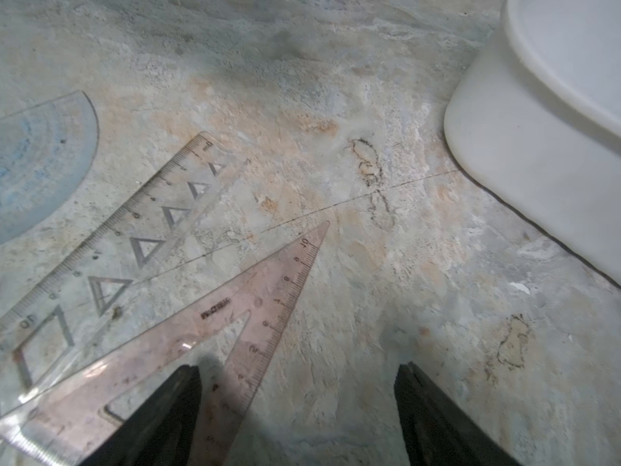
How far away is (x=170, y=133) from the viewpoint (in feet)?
0.43

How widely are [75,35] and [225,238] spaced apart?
151 millimetres

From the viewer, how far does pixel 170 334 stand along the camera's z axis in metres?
0.10

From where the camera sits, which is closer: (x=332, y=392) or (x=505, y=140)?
(x=332, y=392)

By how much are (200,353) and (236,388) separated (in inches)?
0.72

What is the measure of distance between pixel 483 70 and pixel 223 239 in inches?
5.83

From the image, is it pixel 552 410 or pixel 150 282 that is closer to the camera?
pixel 150 282

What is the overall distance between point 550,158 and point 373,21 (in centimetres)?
16.2

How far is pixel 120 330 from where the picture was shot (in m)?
0.10

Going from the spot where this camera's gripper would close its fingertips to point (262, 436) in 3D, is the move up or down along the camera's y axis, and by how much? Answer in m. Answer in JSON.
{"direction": "down", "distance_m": 0.020}

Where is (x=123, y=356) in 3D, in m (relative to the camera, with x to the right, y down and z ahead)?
(-0.070, 0.043, 0.093)

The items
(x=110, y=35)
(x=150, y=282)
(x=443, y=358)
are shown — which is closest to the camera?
(x=150, y=282)

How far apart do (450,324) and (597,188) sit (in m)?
0.09

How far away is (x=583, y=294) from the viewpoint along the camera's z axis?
0.531 feet

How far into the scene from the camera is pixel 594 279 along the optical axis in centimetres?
16.9

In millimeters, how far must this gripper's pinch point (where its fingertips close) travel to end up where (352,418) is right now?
30

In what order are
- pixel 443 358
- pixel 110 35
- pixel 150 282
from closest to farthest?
pixel 150 282
pixel 443 358
pixel 110 35

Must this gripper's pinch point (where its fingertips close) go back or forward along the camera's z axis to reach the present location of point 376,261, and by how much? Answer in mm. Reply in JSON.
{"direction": "forward", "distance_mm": 38}

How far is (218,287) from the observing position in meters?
0.11

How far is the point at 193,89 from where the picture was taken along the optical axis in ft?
0.48

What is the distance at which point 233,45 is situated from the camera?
170 millimetres

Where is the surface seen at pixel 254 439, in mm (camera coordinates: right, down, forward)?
(-20, 70, 94)

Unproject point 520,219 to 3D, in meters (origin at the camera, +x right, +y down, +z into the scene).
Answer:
(0.129, -0.008, 0.170)

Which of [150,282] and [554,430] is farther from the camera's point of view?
[554,430]

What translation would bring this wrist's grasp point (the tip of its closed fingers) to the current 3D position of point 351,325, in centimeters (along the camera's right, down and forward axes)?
(2.3, -1.1, 2.3)

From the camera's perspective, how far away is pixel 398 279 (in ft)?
0.43

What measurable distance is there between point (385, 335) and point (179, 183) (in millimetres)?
117
